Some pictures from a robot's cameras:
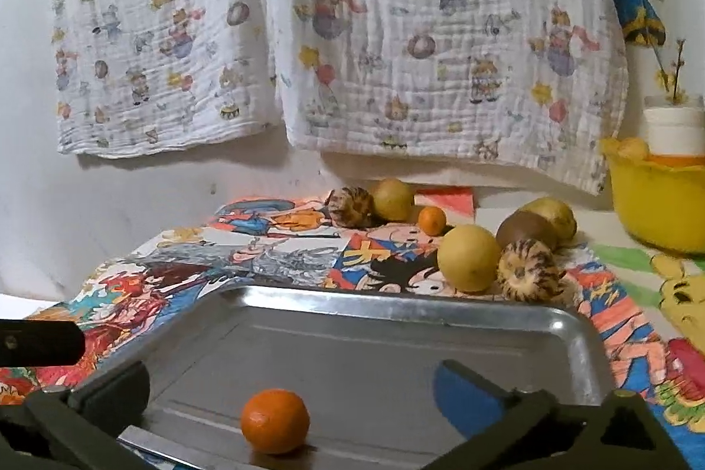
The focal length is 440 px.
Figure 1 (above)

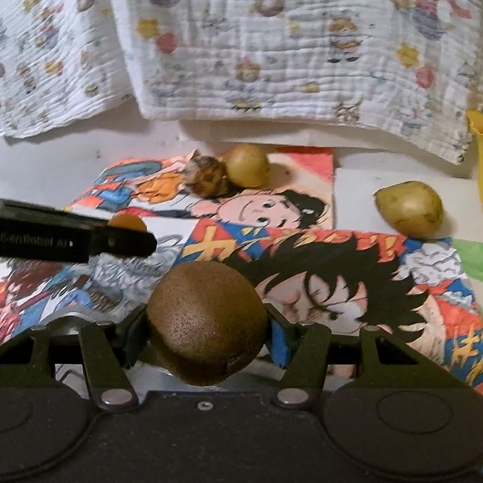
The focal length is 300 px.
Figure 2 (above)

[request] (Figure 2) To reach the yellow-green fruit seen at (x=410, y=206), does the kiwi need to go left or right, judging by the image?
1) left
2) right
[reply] 2) right
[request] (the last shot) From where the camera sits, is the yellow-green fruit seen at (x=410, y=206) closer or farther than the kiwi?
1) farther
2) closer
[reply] 1) farther
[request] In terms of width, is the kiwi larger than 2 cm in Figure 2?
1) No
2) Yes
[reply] 2) Yes
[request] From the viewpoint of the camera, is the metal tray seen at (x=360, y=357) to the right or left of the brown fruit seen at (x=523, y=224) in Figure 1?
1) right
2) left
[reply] 2) left
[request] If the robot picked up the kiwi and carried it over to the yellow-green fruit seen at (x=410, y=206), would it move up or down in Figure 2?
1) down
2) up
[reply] 2) up
